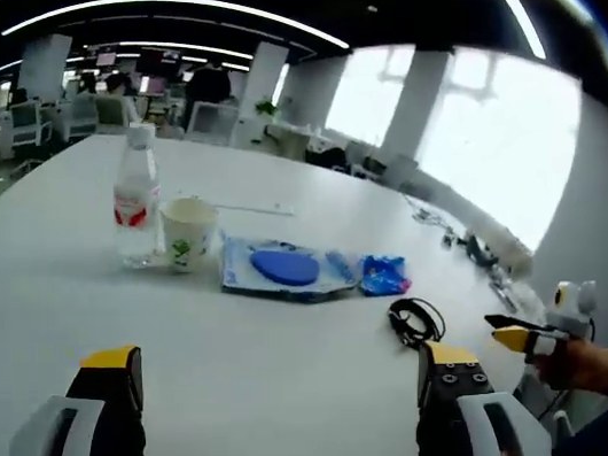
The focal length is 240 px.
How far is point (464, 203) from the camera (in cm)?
181.7
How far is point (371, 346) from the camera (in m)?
0.283
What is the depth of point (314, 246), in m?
0.463
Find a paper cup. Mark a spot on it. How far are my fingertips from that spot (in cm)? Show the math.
Where the fingertips would meet: pixel (268, 339), depth ≈ 12.4 cm
Paper cup: pixel (188, 219), depth ≈ 28.0 cm
Ahead = object depth - fingertip depth = 28.0 - 12.4 = 15.6 cm
Right of the fingertips ≈ -9.9 cm
Down from the fingertips ≈ -8.1 cm
Distance = √(ahead² + right² + down²) = √(15.6² + (-9.9)² + (-8.1)²) = 20.2 cm
